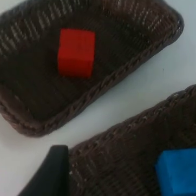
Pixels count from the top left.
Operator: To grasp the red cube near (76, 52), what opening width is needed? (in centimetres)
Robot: Approx. 4.9 centimetres
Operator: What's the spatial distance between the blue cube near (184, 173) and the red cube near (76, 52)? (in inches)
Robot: Approx. 8.0 inches
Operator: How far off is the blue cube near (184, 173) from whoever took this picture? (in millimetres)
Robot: Approx. 374 millimetres
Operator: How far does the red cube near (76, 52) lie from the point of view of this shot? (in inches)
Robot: Approx. 17.9 inches
